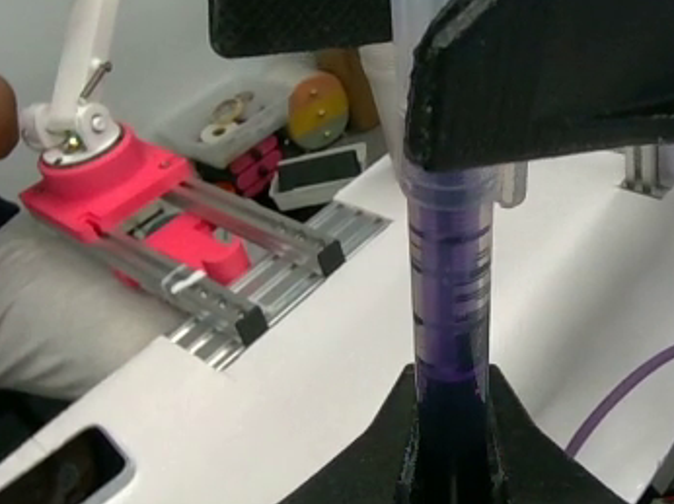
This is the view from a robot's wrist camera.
Camera distance of the surface at (269, 37), in centimeters? No need to be exact. Just the number. -> 10
Camera distance of the surface at (180, 148), in centimeters? No need to be exact. Just the number. -> 231
Camera distance of the surface at (150, 154), in centimeters? No need to be exact. Just the number. -> 97
Camera distance of the surface at (283, 183), in centimeters? No need to be exact. Just the number. -> 227
Camera distance of the surface at (281, 111), in centimeters? No need to be exact. Just the number. -> 238
Camera distance of the surface at (560, 325), in centimeters? No need to be exact. Just the number. -> 65
Check: the surface at (104, 252) nearer than 40 centimeters to camera? True or false? -> False.
What is the true 3D distance from the surface at (269, 37) to the surface at (283, 183), in centimeters? No need to be exact. Just the number. -> 218
